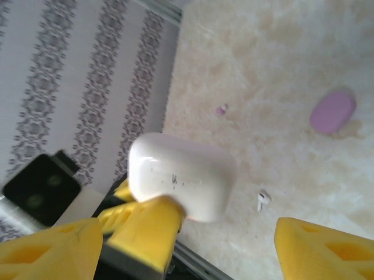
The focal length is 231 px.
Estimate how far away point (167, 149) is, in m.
0.118
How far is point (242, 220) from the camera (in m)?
0.426
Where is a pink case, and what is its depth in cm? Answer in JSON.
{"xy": [332, 111], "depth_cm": 30.9}
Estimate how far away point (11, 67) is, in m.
0.558
